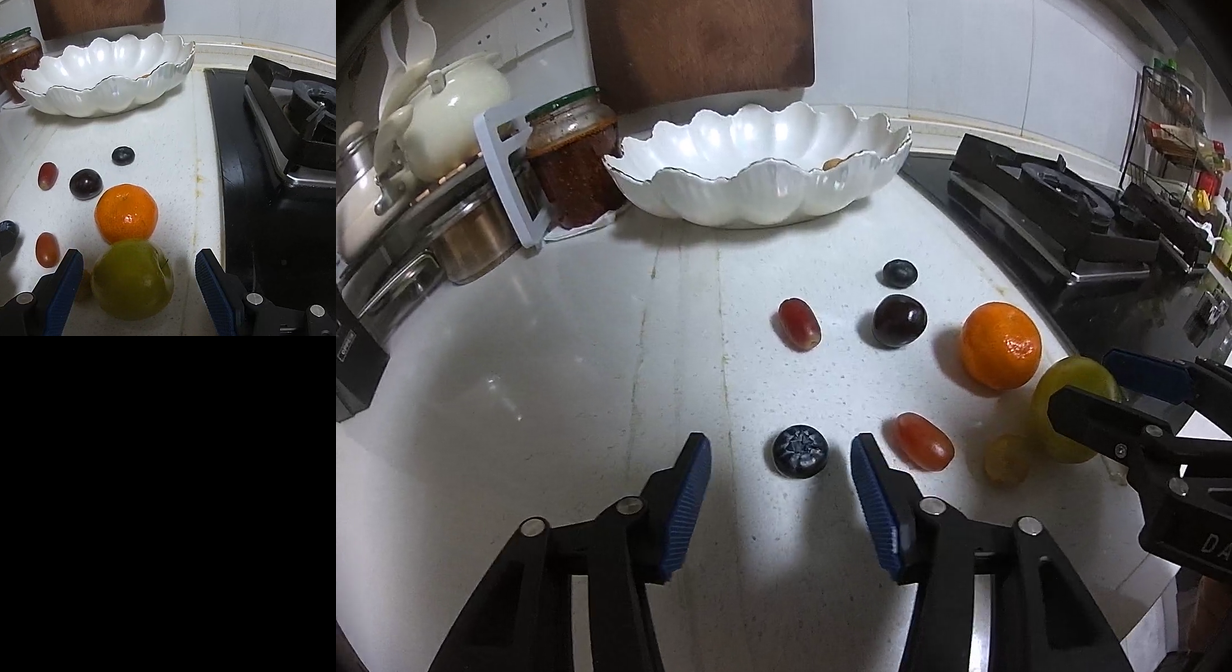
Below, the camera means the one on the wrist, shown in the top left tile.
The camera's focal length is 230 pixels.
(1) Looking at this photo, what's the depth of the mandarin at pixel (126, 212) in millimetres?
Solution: That's 149 mm.
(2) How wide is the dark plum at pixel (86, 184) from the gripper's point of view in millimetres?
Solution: The dark plum at pixel (86, 184): about 30 mm.
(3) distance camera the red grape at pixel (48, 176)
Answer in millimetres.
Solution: Approximately 216 mm.
